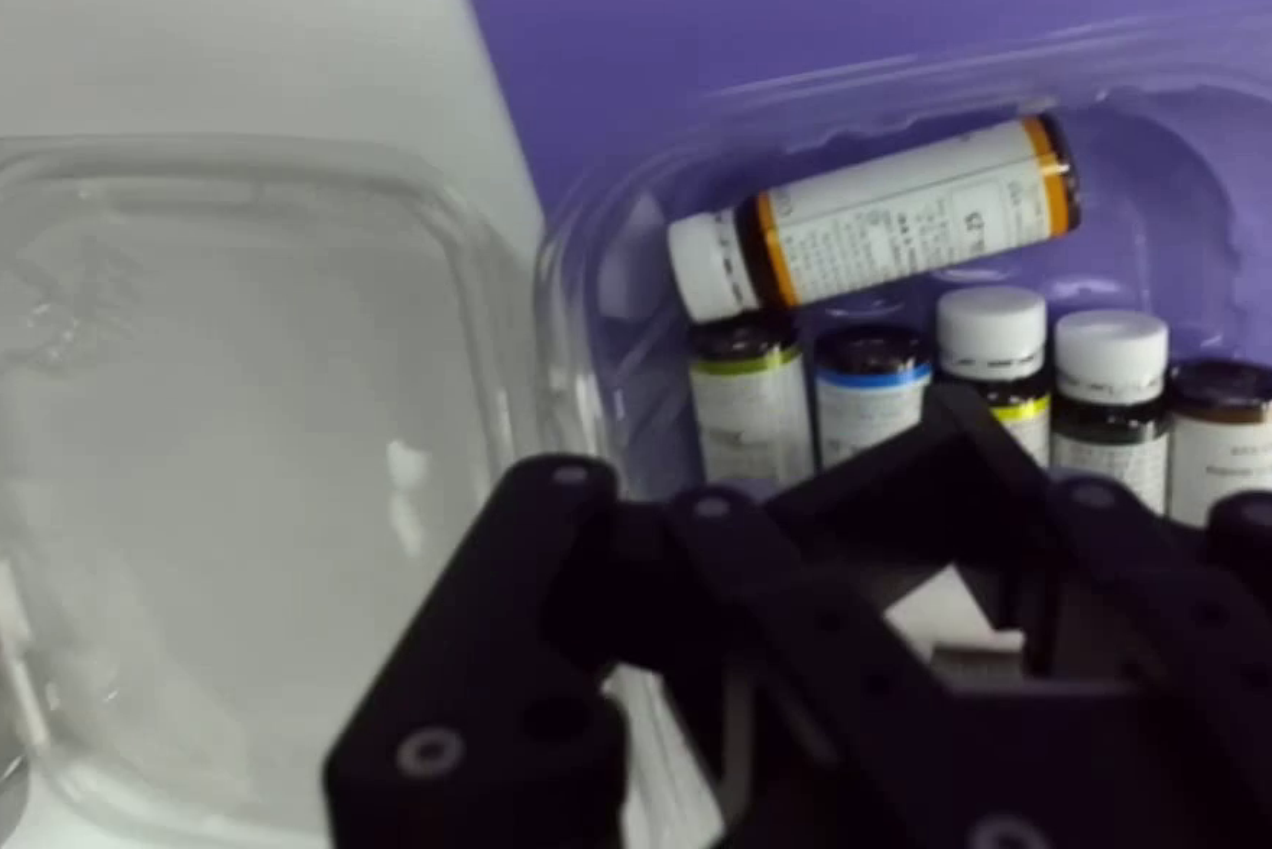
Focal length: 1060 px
Q: Depth estimate for the white-capped bottle at [1107, 340], please. Tell me briefly.
A: 21.0 centimetres or so.
Q: For my lab report, what is the width of the lid at [992, 318]? Answer in a sentence.
A: It's about 2.1 centimetres across.
Q: Tell me how far into the scene the lid at [992, 318] sits, measured from the camera. Answer in a sentence.
A: I'd estimate 20.7 centimetres.
